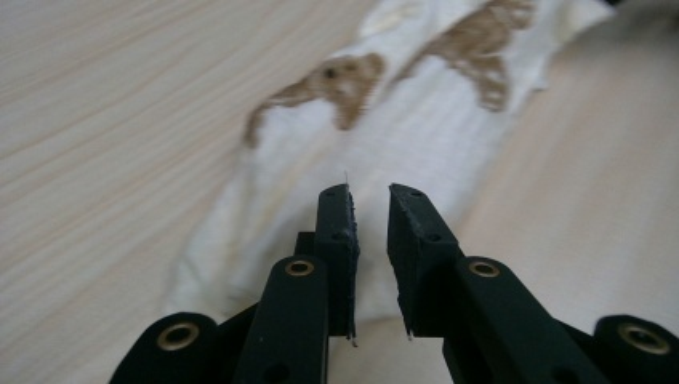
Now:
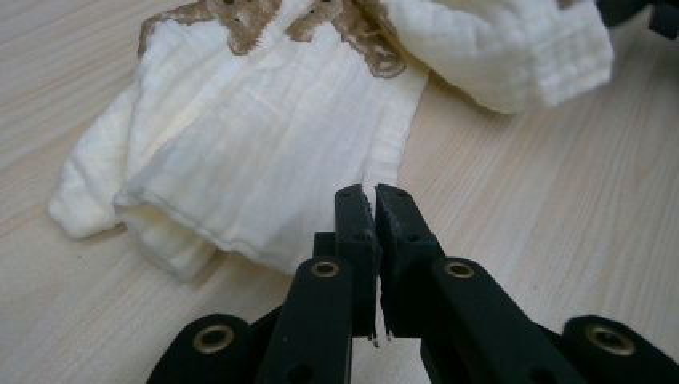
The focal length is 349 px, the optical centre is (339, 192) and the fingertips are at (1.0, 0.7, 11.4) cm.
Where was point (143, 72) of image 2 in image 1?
[255, 171]
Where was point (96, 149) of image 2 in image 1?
[208, 248]
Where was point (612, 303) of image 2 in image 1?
out of view
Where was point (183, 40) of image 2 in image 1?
[290, 128]
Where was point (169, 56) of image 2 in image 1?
[278, 149]
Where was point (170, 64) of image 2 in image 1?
[280, 159]
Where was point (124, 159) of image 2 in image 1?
[234, 259]
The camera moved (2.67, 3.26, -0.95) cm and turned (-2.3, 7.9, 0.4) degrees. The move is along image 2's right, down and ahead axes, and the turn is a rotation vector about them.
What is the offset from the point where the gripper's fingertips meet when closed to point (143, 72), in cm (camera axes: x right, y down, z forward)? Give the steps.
Same point in image 1: (255, 171)
Lens distortion: small
With the camera's turn undone = (255, 171) rotated by (2.3, -7.9, -0.4) degrees = (201, 156)
Shift in y = 156 - 72 = 84 px
Pixels from centre = 156 - 192 = -36 px
Depth = (focal length × move down - pixels from centre × move ahead) / shift = (349 × 3.26 - (-36) × (-0.95)) / 84 = (1137.74 - 34.2) / 84 = 1103.54 / 84 = 13.1 cm
Right of the camera = (x - centre x) × depth / focal length = (143 - 339) × 13.1 / 349 = -7.4 cm
Down from the camera = (y - centre y) × depth / focal length = (72 - 192) × 13.1 / 349 = -4.5 cm
Offset = (right, down, depth) - fingertips = (-7.4, -4.5, 13.1) - (1.0, 0.7, 11.4) = (-8.4, -5.2, 1.7) cm
Between the fingers? no
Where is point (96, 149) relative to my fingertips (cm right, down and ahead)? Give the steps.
Same point in image 1: (208, 248)
Lens distortion: small
With the camera's turn undone = (208, 248) rotated by (2.3, -7.9, -0.4) degrees = (151, 238)
Shift in y = 238 - 149 = 89 px
Pixels from centre = 238 - 192 = 46 px
Depth = (focal length × move down - pixels from centre × move ahead) / shift = (349 × 3.26 - 46 × (-0.95)) / 89 = (1137.74 - (-43.7)) / 89 = 1181.44 / 89 = 13.3 cm
Right of the camera ≈ -9.4 cm
Down from the camera ≈ -1.7 cm
Offset = (right, down, depth) - fingertips = (-9.4, -1.7, 13.3) - (1.0, 0.7, 11.4) = (-10.4, -2.4, 1.9) cm
Between the fingers? no
